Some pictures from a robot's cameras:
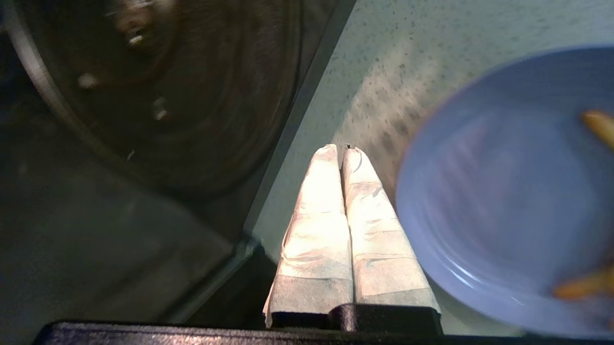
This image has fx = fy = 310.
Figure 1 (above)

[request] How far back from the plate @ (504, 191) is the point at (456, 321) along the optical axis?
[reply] 5 cm
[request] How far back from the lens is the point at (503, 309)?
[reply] 24 cm
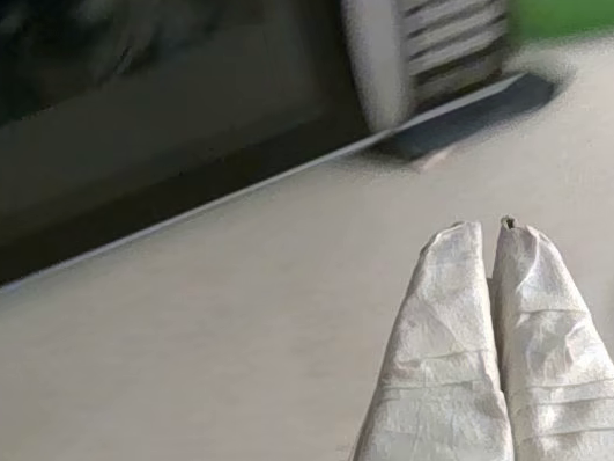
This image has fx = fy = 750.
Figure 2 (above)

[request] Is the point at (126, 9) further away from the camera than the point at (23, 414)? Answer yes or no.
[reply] no
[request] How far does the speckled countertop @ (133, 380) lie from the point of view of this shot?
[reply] 56 cm
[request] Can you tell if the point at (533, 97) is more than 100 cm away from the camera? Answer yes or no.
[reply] no
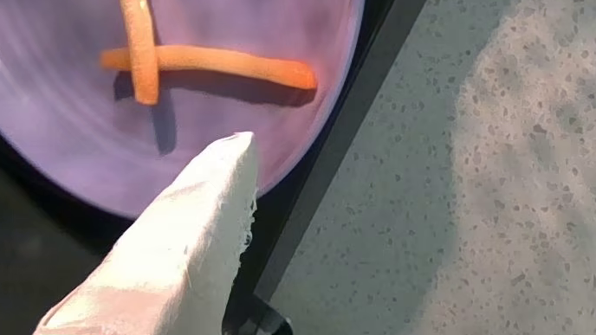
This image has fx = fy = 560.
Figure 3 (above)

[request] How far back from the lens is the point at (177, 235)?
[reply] 10 cm
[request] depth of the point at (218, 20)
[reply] 21 cm
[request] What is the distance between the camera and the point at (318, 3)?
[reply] 18 cm
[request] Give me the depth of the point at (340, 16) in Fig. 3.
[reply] 18 cm
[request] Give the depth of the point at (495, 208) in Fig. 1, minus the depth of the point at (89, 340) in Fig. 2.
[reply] -37 cm
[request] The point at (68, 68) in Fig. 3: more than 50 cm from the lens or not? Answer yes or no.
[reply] no
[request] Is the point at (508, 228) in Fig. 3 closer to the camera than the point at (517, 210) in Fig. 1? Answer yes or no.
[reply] no
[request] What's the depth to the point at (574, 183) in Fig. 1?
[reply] 19 cm
